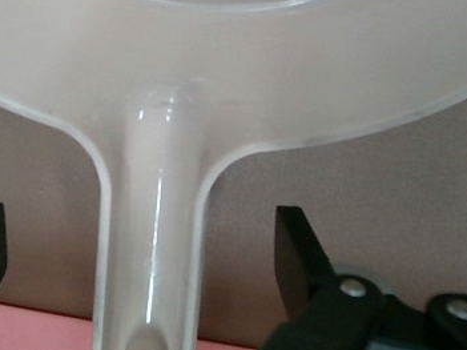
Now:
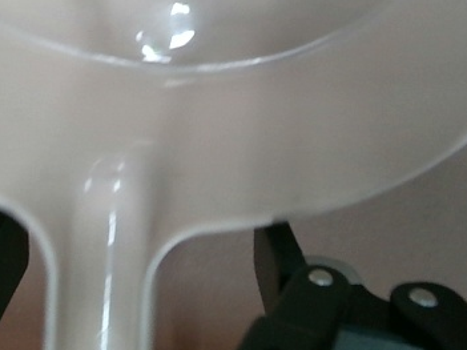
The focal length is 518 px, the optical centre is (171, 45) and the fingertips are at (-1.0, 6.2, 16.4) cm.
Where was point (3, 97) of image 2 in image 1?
[52, 30]
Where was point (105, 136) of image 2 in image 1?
[153, 68]
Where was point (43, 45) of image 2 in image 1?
out of view
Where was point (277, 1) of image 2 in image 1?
out of view
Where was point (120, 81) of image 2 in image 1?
[165, 19]
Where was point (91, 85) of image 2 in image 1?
[137, 22]
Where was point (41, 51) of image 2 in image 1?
out of view
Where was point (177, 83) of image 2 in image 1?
[221, 20]
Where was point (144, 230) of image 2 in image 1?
[195, 154]
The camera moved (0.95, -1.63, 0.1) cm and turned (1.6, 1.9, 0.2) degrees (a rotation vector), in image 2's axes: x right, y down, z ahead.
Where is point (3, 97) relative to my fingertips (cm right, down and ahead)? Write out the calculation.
Match in image 1: (52, 30)
Lens distortion: small
With the camera's turn undone = (52, 30) rotated by (-1.6, -1.9, -0.2) degrees = (34, 45)
Shift in y = 45 - 97 = -52 px
Pixels from centre = 45 - 45 = 0 px
Depth = (focal length * move down - pixels from centre * move ahead) / shift = (518 * (-1.63) - 0 * 0.1) / (-52) = (-844.34 - 0) / (-52) = -844.34 / (-52) = 16.2 cm
Right of the camera = (x - centre x) * depth / focal length = (3 - 171) * 16.2 / 518 = -5.3 cm
Down from the camera = (y - centre y) * depth / focal length = (97 - 45) * 16.2 / 518 = 1.6 cm
Offset = (right, down, depth) - fingertips = (-5.3, 1.6, 16.2) - (-1.0, 6.2, 16.4) = (-4.3, -4.6, -0.2) cm
Between the fingers? no
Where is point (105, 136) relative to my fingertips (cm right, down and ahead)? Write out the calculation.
Match in image 1: (153, 68)
Lens distortion: small
With the camera's turn undone = (153, 68) rotated by (-1.6, -1.9, -0.2) degrees = (136, 83)
Shift in y = 83 - 136 = -53 px
Pixels from centre = 83 - 45 = 38 px
Depth = (focal length * move down - pixels from centre * move ahead) / shift = (518 * (-1.63) - 38 * 0.1) / (-53) = (-844.34 - 3.8) / (-53) = -848.14 / (-53) = 16.0 cm
Right of the camera = (x - centre x) * depth / focal length = (105 - 171) * 16.0 / 518 = -2.0 cm
Down from the camera = (y - centre y) * depth / focal length = (136 - 45) * 16.0 / 518 = 2.8 cm
Offset = (right, down, depth) - fingertips = (-2.0, 2.8, 16.0) - (-1.0, 6.2, 16.4) = (-1.0, -3.4, -0.4) cm
Between the fingers? no
